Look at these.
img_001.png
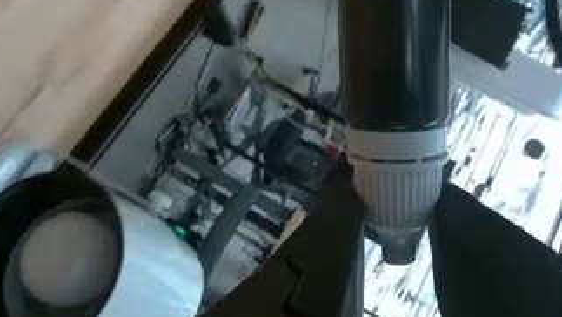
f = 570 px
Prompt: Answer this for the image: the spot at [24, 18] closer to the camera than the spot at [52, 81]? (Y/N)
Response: Y

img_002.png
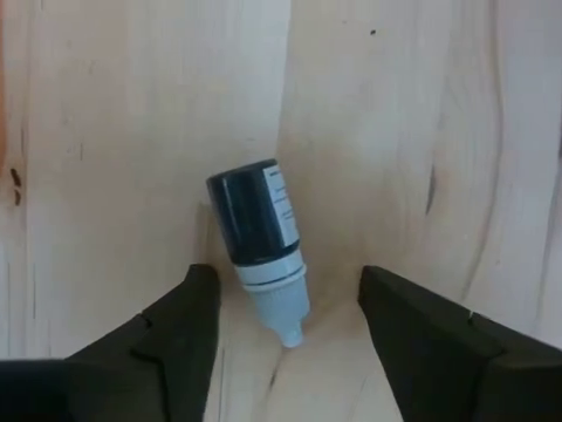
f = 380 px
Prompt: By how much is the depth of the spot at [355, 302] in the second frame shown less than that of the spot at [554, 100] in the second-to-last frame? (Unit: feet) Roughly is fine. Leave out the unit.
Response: 12

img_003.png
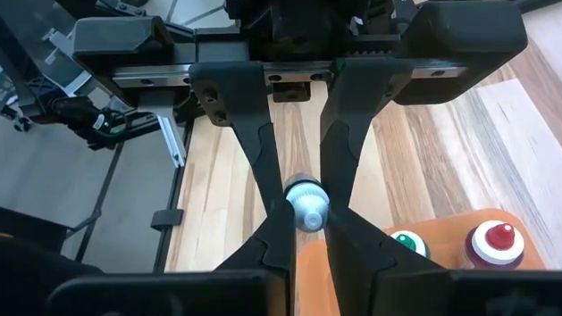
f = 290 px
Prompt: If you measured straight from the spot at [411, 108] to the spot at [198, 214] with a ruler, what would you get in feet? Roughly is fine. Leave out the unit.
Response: 1

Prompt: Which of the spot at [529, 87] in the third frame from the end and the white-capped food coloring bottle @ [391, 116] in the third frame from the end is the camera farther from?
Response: spot at [529, 87] in the third frame from the end

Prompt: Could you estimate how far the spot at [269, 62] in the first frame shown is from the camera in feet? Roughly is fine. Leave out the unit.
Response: 13

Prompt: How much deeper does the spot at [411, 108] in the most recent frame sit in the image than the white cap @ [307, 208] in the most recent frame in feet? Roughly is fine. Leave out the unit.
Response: 1

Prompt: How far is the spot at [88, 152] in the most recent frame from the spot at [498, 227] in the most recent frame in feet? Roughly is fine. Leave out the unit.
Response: 9

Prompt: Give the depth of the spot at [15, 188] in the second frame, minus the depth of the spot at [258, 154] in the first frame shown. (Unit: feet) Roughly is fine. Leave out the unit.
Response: -11

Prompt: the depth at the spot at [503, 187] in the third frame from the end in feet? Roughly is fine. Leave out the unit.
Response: 12

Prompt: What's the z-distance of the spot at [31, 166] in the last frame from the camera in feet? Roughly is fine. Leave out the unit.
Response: 9

